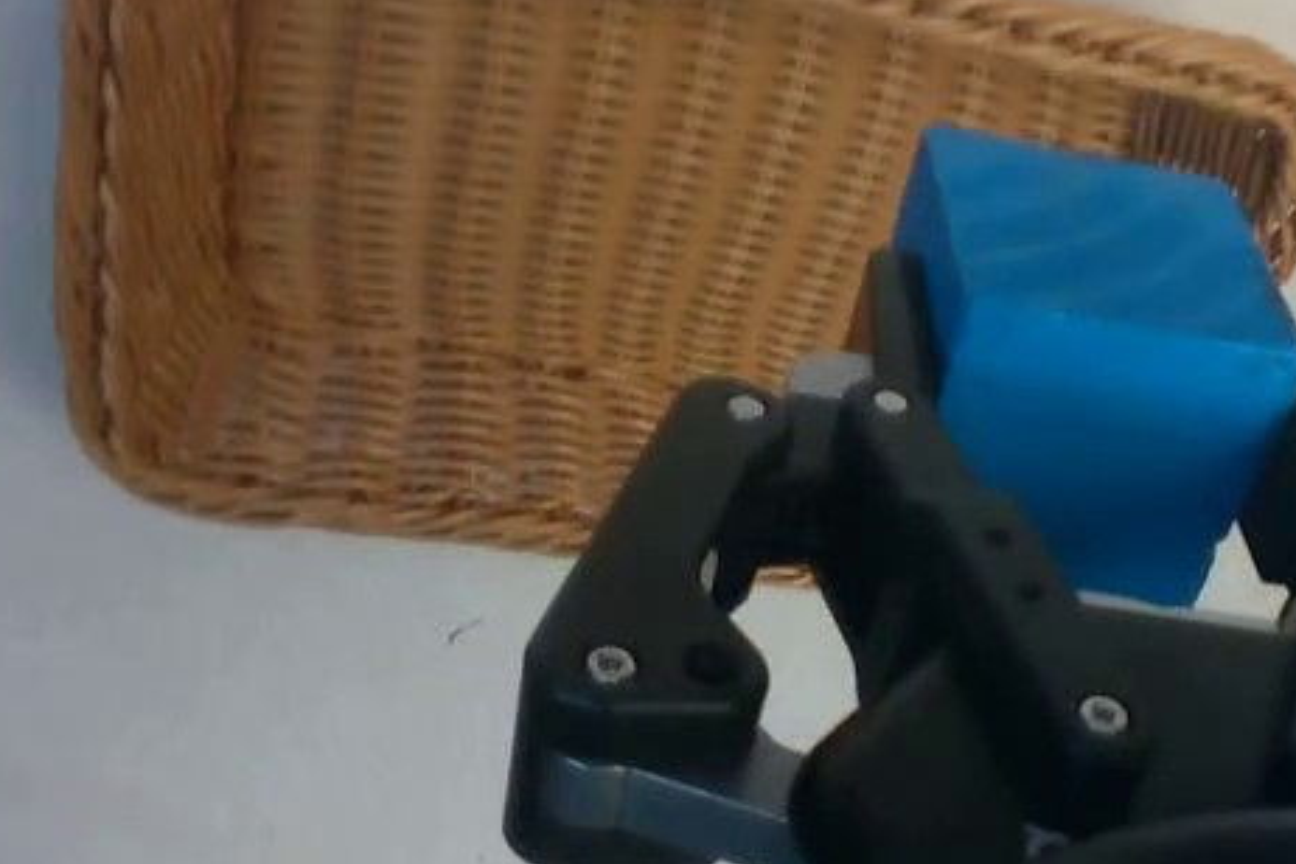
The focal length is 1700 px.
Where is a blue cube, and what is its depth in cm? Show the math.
Location: (1103, 357)
Endpoints: (936, 344), (1289, 410)
Size in the image = √((1289 - 936)² + (410 - 344)²) = 359 px
Real size ≈ 4.3 cm
Depth = focal length × real size / size in the image = 1700 × 4.3 / 359 = 20.4 cm
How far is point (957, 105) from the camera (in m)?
0.465
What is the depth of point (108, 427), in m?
0.428
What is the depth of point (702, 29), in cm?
43.5
